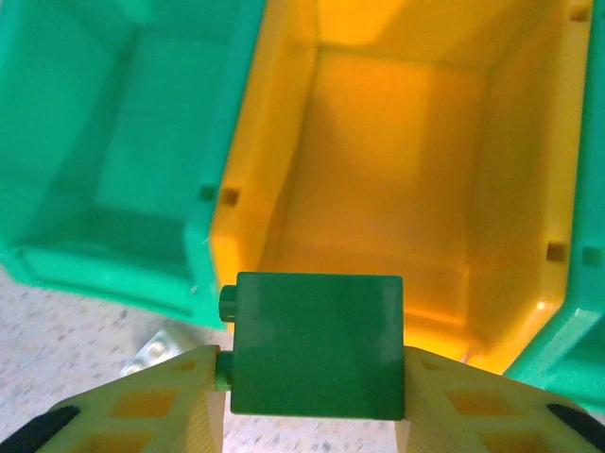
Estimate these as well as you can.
In terms of depth, which comes first from the camera: the point at x=275, y=278 or the yellow bin seen at x=397, y=180? Reply in plain English.

Looking at the point at x=275, y=278 and the yellow bin seen at x=397, y=180, what sits nearer the lens is the point at x=275, y=278.

How far is the point at x=173, y=144 from where the picture was taken? Reply in plain English.

The depth at the point at x=173, y=144 is 22.7cm.

Of the green brick seen at x=317, y=344 and the point at x=107, y=342, which sits deeper in the scene? Reply in plain English.

Of the green brick seen at x=317, y=344 and the point at x=107, y=342, the more remote from the camera is the point at x=107, y=342.

Which sits in front relative to the camera, the point at x=356, y=170 or the point at x=546, y=138? Reply in plain English.

In this photo, of the point at x=356, y=170 and the point at x=546, y=138, the one closer to the camera is the point at x=546, y=138.

The point at x=150, y=414 — depth? Reply in plain English.

Looking through the camera, the point at x=150, y=414 is about 7.1cm away.

Please compute the straight-line distance between the point at x=173, y=144 and the yellow bin seen at x=397, y=180. Reply in plain English.

The point at x=173, y=144 and the yellow bin seen at x=397, y=180 are 13.6cm apart.

What is the distance between the camera and the point at x=333, y=65? Reply in plain English.

The camera sees the point at x=333, y=65 at a depth of 22.0cm.

